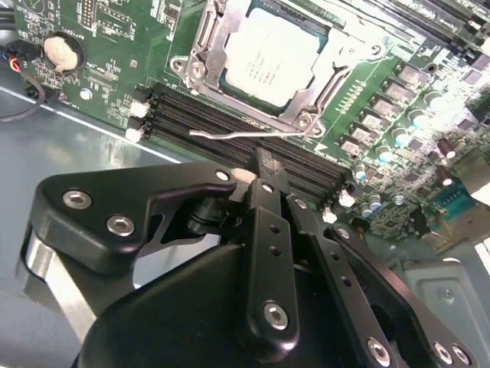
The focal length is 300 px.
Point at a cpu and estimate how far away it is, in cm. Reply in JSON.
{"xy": [267, 57], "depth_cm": 16.2}
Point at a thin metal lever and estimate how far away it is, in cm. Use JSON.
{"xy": [245, 135], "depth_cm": 20.3}
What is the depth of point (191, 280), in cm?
7.3
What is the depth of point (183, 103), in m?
0.193
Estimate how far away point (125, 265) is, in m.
0.071
